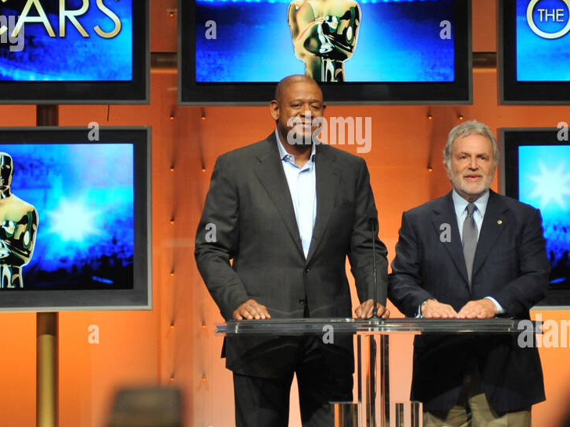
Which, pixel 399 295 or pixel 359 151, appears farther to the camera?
pixel 359 151

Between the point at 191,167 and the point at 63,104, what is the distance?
711 millimetres

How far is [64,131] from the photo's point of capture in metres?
5.42

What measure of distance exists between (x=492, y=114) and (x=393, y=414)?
113 inches

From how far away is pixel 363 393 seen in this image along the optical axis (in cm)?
317

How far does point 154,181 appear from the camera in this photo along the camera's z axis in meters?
5.61

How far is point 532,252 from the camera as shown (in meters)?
3.64

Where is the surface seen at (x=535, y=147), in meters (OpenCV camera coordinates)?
(1.23, -0.33, 5.37)

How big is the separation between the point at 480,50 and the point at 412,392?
9.18 ft

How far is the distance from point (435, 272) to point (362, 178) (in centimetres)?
54

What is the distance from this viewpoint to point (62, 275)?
214 inches

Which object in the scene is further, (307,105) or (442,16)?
(442,16)

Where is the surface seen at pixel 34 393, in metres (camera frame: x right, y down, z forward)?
(-1.29, 0.93, 5.77)

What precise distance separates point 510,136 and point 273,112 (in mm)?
1759

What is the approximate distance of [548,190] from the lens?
5385 millimetres

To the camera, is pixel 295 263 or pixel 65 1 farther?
pixel 65 1

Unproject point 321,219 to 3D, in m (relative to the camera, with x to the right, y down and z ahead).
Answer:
(0.13, 0.02, 3.96)

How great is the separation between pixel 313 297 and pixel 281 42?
186 centimetres

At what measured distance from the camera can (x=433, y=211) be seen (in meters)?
3.75

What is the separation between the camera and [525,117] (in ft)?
18.5

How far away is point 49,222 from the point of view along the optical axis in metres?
5.45
